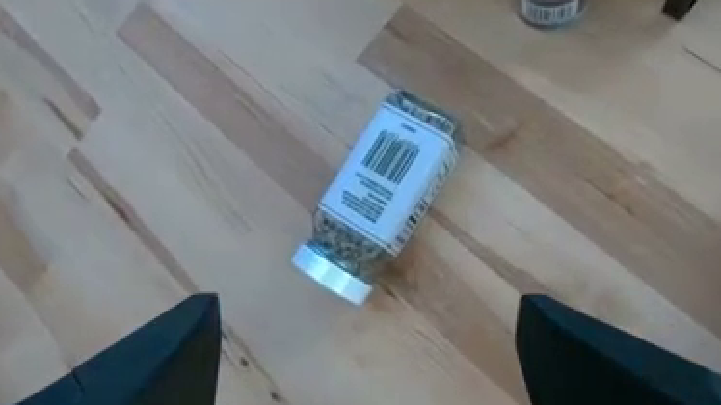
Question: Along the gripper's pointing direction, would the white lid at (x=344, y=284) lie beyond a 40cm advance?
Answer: No

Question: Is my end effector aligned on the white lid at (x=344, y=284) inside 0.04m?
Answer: No

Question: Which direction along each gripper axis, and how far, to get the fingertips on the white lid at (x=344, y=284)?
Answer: Right 0.4cm, then down 8.9cm, then forward 18.6cm

